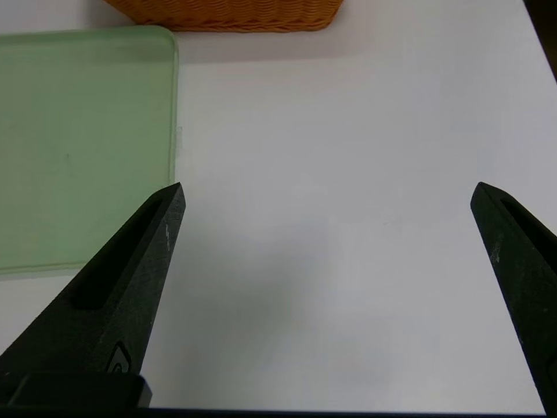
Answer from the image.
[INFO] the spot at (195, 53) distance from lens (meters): 0.419
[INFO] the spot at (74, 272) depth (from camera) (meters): 0.333
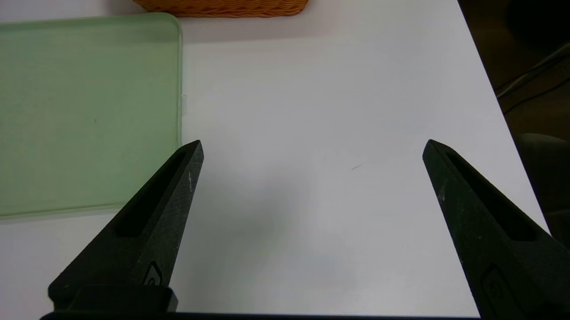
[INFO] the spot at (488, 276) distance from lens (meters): 0.079
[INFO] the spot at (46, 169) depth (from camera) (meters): 0.327
